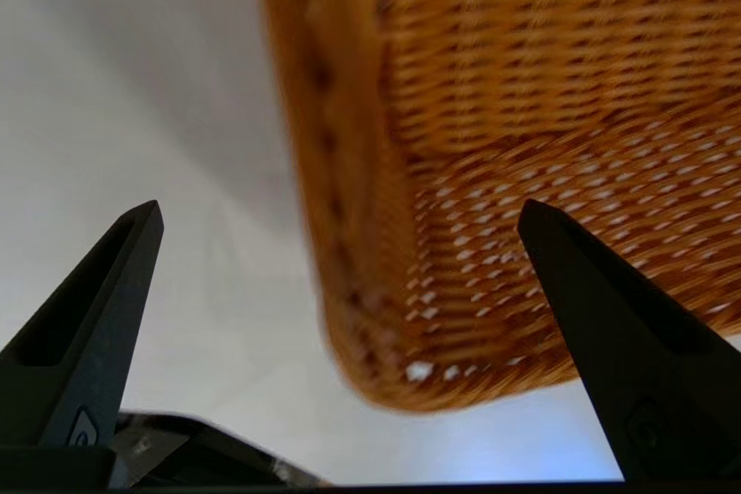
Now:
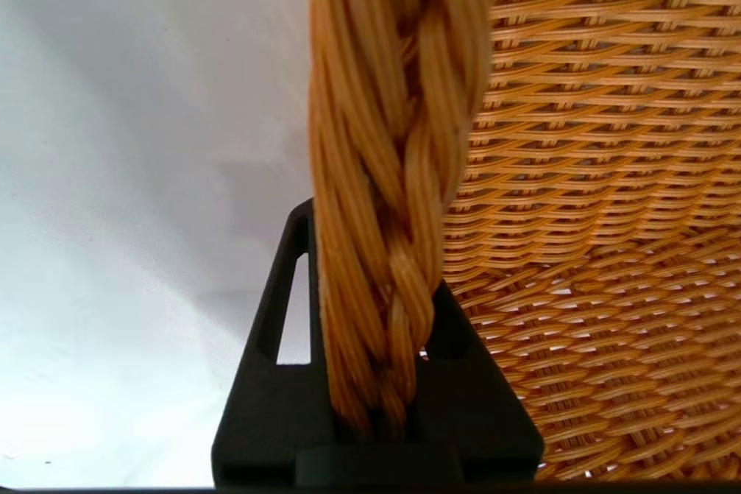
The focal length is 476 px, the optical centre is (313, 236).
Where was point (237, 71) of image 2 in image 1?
out of view
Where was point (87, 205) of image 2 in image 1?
[126, 78]
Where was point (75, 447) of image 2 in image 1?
hidden
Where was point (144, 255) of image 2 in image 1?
[179, 137]
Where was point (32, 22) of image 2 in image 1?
out of view
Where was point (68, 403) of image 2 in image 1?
hidden
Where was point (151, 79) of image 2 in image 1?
out of view
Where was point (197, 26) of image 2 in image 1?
out of view
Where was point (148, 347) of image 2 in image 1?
[180, 243]
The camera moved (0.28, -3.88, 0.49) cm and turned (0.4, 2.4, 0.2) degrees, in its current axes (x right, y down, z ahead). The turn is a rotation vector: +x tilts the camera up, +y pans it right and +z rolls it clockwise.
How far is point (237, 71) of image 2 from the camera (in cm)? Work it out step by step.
Same point in image 1: out of view, so can't triangulate
Estimated depth: about 12.7 cm
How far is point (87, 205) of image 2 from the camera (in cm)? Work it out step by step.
Same point in image 1: (126, 78)
Lens distortion: small
With the camera's turn undone = (126, 78) rotated by (-0.4, -2.4, -0.2) degrees = (102, 80)
Shift in y = 80 - 205 = -125 px
Pixels from centre = 80 - 236 = -156 px
Depth = (focal length * move down - pixels from centre * move ahead) / shift = (476 * (-3.88) - (-156) * 0.49) / (-125) = (-1846.88 - (-76.44)) / (-125) = -1770.44 / (-125) = 14.2 cm
